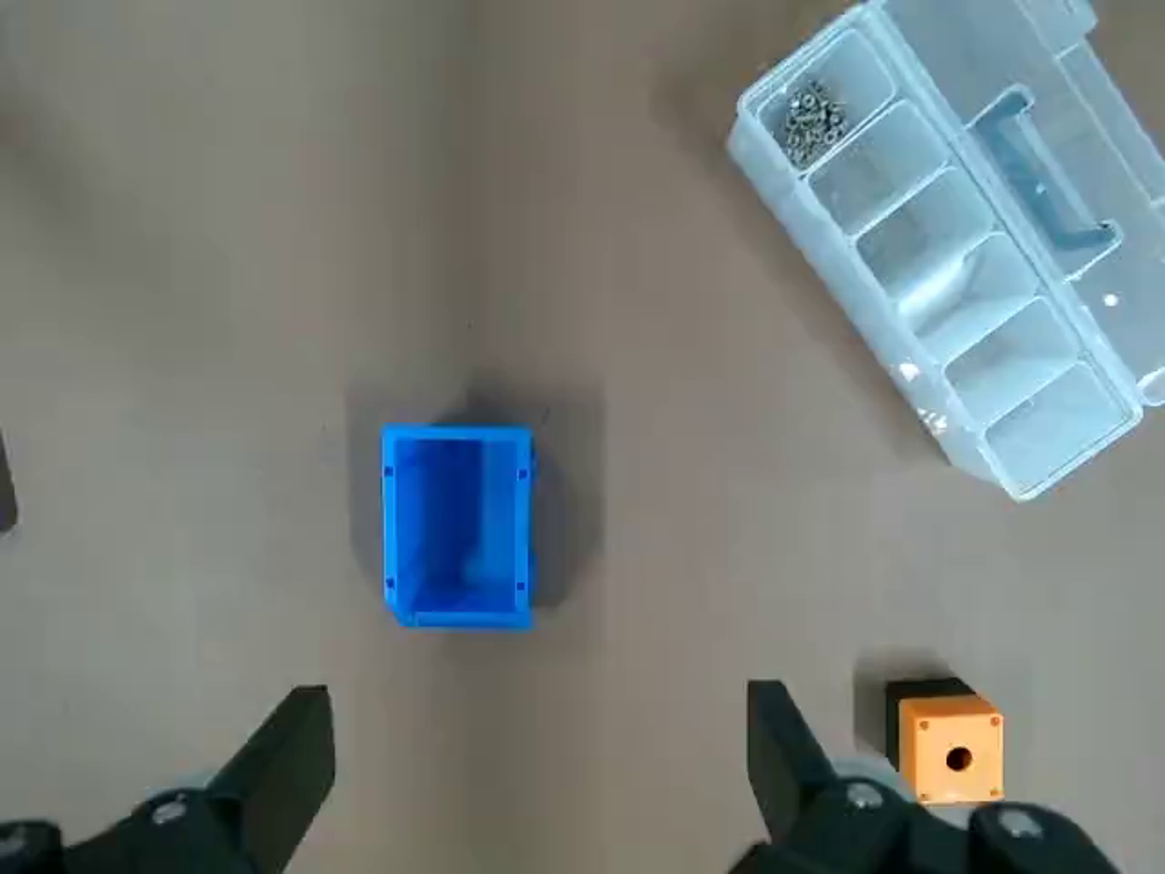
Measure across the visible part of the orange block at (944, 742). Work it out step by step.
Physical span: about 9.3 cm
Endpoints: (888, 746), (1004, 738)
Apparent span = sqrt((1004 - 888)^2 + (746 - 738)^2) = 116 px
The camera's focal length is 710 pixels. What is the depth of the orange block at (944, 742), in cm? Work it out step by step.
Depth = focal length * physical span / apparent span = 710 * 9.3 / 116 = 56.9 cm
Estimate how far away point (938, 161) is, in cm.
49.1
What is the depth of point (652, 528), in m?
0.62
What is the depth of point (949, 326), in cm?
54.7
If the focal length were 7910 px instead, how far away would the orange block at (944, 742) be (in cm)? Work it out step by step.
Depth = focal length * physical span / apparent span = 7910 * 9.3 / 116 = 634.2 cm
